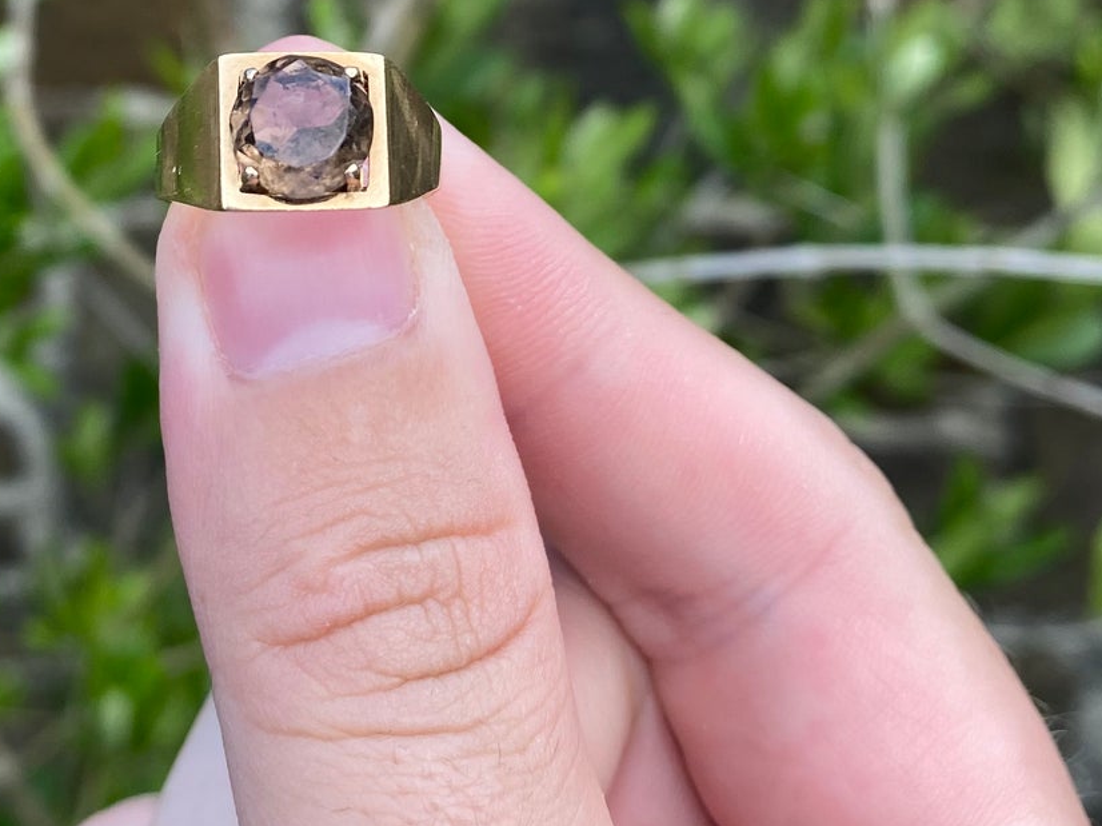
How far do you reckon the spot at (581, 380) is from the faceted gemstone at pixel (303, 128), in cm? Roughly 7.7 centimeters.
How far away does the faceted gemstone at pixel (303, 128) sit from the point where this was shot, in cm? Roughly 15.5 centimeters.
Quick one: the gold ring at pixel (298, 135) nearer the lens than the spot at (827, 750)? Yes.
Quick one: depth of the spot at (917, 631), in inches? Maybe 8.7 inches.
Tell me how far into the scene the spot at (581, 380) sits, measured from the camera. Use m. 0.222 meters or so.
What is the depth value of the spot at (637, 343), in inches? It's 8.8 inches away.
